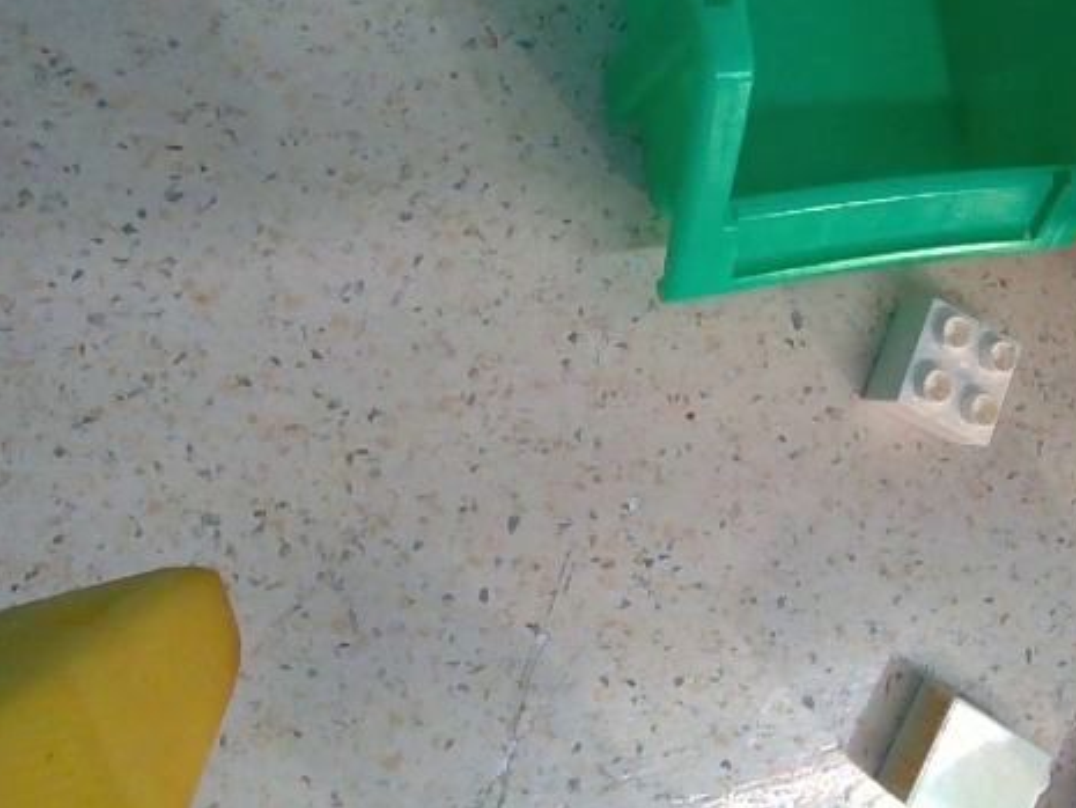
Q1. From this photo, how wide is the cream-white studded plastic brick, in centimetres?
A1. around 3.6 centimetres

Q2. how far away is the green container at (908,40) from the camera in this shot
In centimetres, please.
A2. around 27.3 centimetres

